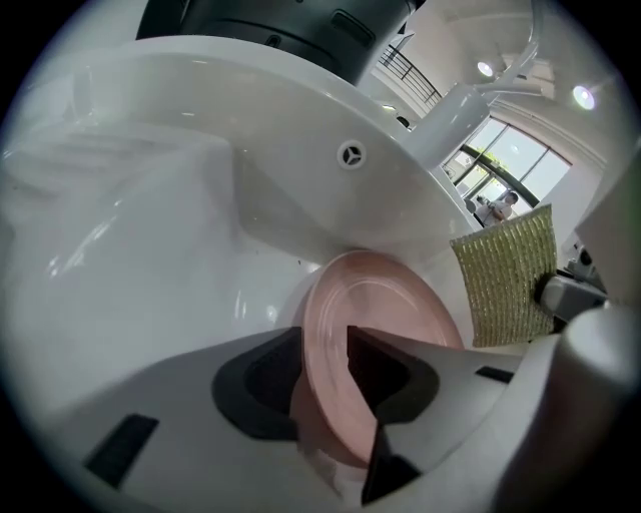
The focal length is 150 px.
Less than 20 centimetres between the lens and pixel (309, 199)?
Yes.
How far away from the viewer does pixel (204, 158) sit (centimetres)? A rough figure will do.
7 centimetres.
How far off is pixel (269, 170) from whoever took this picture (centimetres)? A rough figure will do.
12 centimetres.
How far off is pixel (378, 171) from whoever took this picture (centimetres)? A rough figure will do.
13 centimetres.
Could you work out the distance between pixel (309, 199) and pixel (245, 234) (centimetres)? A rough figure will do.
7 centimetres.
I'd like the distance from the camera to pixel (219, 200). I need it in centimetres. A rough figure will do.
10 centimetres.
